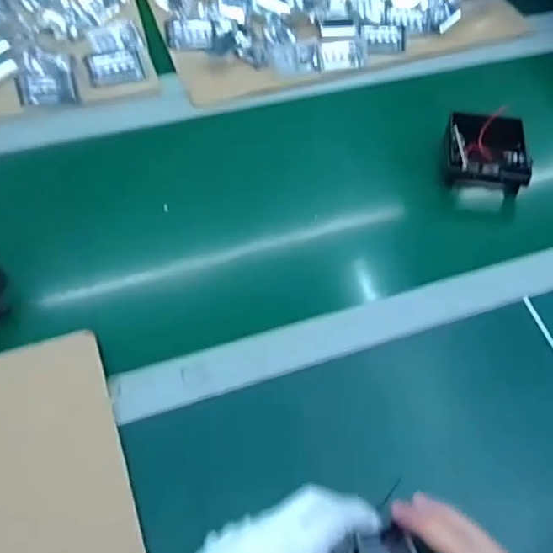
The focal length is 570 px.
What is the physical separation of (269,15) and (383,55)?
16.6cm

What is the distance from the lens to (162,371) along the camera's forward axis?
1.670ft

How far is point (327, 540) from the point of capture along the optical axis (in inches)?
14.08

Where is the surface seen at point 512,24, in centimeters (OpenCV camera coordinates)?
(32.9, -34.9, 73.9)

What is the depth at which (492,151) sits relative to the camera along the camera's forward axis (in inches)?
24.98

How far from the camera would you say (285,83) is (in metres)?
0.714

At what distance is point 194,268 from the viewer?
1.071 metres

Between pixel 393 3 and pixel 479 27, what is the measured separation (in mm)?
125

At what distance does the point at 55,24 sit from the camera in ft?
2.583

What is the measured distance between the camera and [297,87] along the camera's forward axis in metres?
0.712

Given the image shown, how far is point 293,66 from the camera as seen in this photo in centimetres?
72.1

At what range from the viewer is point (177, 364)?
51.5 cm

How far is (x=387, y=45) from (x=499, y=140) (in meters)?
0.208

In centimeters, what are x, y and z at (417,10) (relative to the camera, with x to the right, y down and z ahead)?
(20.1, -37.5, 77.0)

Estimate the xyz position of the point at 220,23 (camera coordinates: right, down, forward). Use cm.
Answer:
(-6.7, -33.2, 75.7)
